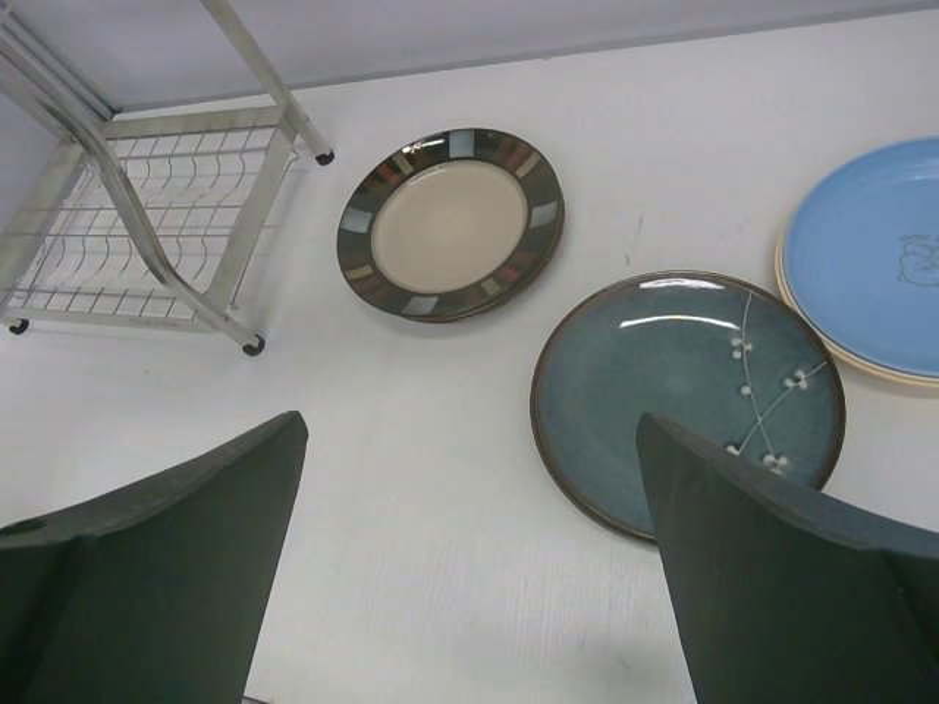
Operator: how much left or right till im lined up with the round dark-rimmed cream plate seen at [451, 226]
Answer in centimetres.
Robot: Approximately 1.9 cm to the left.
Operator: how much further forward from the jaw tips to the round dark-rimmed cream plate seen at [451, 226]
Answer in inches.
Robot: Approx. 14.9 in.
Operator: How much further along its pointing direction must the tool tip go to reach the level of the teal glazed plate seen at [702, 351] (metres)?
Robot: 0.212 m more.
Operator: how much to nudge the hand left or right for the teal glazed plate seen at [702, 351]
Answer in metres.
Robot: 0.184 m to the right, roughly.
